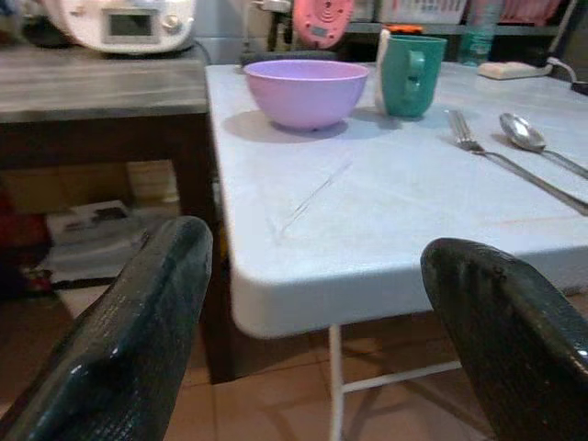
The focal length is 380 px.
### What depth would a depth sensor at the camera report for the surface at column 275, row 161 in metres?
0.365 metres

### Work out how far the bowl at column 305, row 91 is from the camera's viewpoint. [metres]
0.381 metres

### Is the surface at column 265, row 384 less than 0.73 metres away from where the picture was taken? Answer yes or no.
No

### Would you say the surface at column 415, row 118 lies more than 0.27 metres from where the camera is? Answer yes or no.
Yes

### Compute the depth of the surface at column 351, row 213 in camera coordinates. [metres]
0.280 metres

